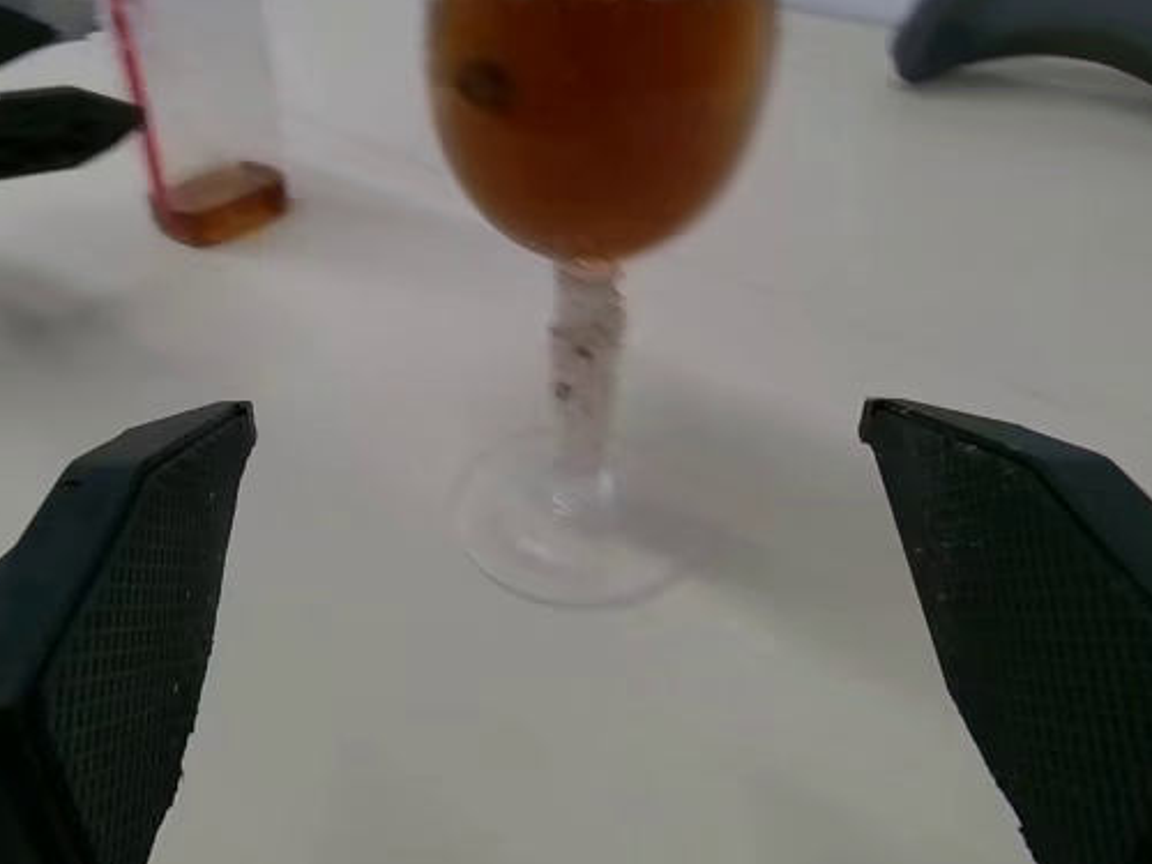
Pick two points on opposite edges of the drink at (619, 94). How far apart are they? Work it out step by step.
True size ≈ 6.0 cm
Opposite edges: (430, 86), (760, 100)
Size in the image = √((760 - 430)² + (100 - 86)²) = 330 px
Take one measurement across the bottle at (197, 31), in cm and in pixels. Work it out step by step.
True size ≈ 5.9 cm
Opposite edges: (117, 43), (260, 22)
Size in the image = √((260 - 117)² + (43 - 22)²) = 145 px
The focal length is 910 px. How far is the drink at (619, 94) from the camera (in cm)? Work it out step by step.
Distance = focal length × true size / size in the image = 910 × 6.0 / 330 = 16.5 cm
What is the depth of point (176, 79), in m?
0.36
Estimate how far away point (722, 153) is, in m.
0.17
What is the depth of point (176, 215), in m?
0.38
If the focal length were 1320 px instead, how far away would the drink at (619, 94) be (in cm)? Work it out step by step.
Distance = focal length × true size / size in the image = 1320 × 6.0 / 330 = 24.0 cm
